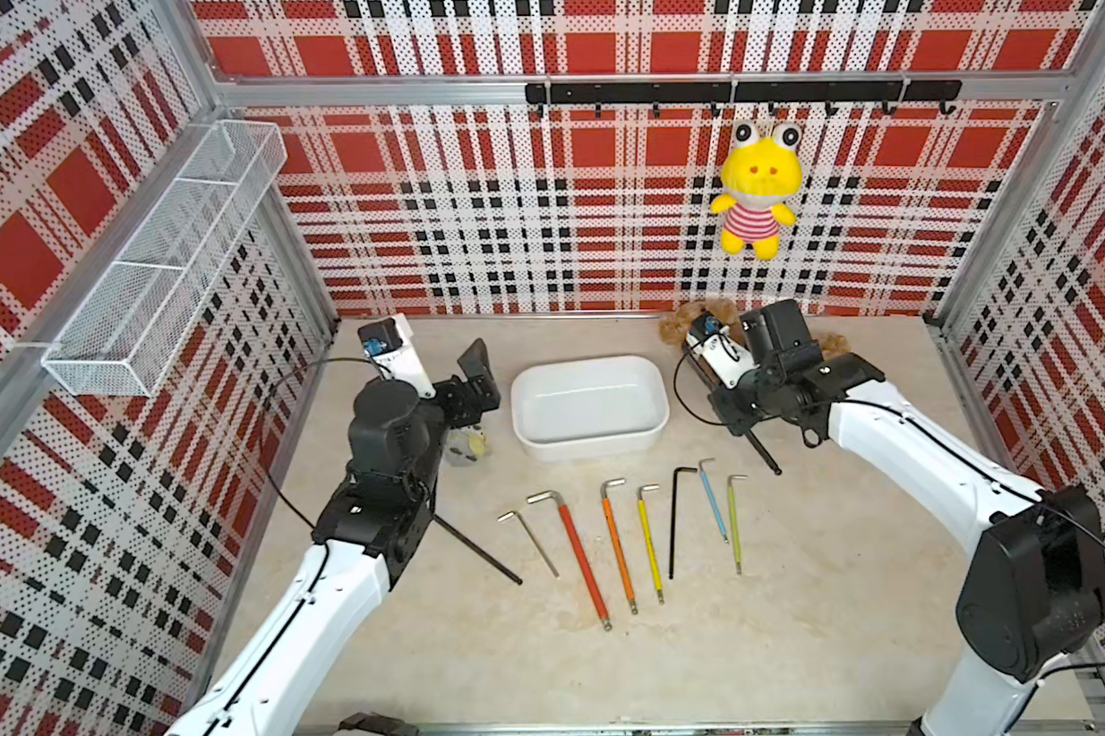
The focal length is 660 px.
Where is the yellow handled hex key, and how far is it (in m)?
(648, 534), 0.955 m
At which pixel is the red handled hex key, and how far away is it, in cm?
(570, 530), 95.7 cm
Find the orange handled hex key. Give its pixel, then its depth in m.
(618, 545), 0.943 m
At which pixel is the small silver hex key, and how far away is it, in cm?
(511, 513), 97.7 cm
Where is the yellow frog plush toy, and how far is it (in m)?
(760, 170), 0.929 m
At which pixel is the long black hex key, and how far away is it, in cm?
(436, 517), 97.7 cm
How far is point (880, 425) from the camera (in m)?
0.577
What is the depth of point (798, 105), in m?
0.964
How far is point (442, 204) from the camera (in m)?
1.102
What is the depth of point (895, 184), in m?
1.070
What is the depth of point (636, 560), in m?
0.931
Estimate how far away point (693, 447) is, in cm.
105.8
